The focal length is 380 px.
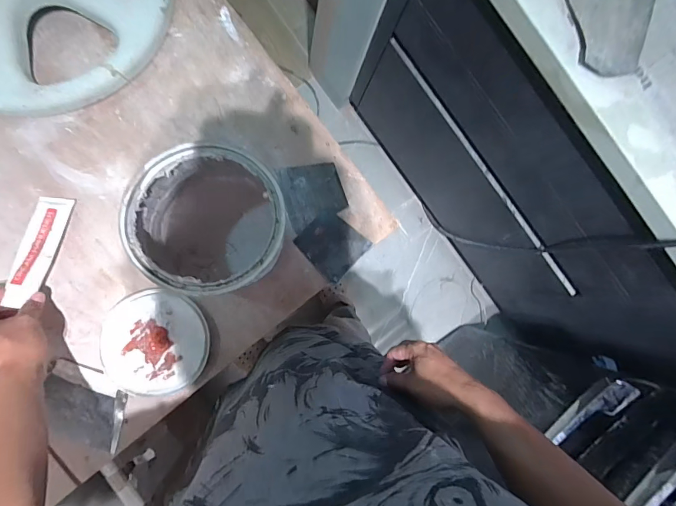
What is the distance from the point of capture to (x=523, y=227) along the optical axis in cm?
95.1

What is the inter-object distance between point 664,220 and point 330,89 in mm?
1105

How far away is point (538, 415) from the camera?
0.79 m

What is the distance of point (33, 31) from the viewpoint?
1.818 ft

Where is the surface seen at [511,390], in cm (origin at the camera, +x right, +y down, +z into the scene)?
(41.8, 33.2, 92.0)

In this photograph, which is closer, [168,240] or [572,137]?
[168,240]

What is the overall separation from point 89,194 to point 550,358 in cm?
100.6

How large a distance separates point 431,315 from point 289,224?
0.95 metres

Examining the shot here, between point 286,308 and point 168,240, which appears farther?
point 286,308

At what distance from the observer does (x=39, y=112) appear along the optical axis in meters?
0.53

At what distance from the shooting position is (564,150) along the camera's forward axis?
2.273 feet

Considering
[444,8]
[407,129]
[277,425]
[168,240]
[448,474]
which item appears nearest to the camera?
[448,474]

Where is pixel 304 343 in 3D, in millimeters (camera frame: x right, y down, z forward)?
(-50, 135, 562)

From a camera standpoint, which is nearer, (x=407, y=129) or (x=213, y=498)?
(x=213, y=498)

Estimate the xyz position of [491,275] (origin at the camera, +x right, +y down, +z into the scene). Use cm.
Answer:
(51.3, 7.6, 126.4)

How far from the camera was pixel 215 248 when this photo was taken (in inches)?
20.24

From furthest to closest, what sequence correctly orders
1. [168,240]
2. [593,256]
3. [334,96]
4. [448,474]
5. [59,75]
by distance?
[334,96]
[593,256]
[59,75]
[168,240]
[448,474]

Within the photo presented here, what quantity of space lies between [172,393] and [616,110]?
0.81 m

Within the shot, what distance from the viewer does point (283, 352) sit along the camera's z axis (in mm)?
531

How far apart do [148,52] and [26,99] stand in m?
0.18

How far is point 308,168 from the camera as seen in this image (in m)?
0.61

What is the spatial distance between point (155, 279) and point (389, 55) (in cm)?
86.0

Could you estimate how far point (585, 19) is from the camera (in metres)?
0.57
